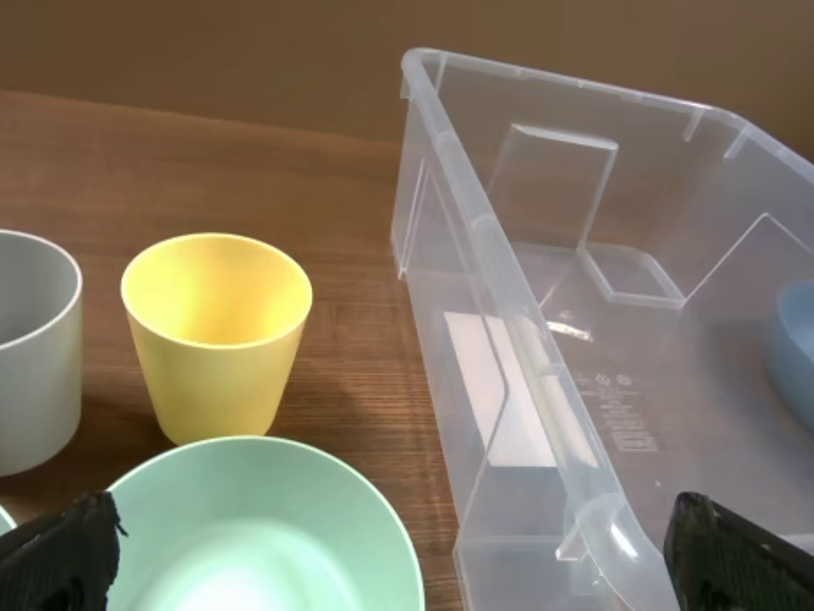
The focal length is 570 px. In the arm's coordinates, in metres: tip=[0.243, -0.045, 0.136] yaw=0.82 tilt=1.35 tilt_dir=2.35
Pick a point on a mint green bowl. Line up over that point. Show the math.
Mint green bowl: at (266, 552)
Spot straight below the gripper: below the picture
Gap right in the picture: about -0.022 m
Gap up in the picture: about 0.072 m
Picture right, in the arm's axes = (cos(yaw), sin(yaw)) = (cos(0.82), sin(0.82)) = (0.682, 0.731)
Picture up, in the arm's axes = (-sin(yaw), cos(yaw)) = (-0.731, 0.682)
Move = gap right * picture right + gap up * picture up = -0.022 * (0.682, 0.731) + 0.072 * (-0.731, 0.682) = (-0.068, 0.033) m
Target = tip + move = (0.243, -0.045) + (-0.068, 0.033) = (0.175, -0.012) m
Length of the move = sqrt((-0.068)^2 + 0.033^2) = 0.076 m
Lined up already (within 0.02 m)? 0.076 >= 0.02, so no
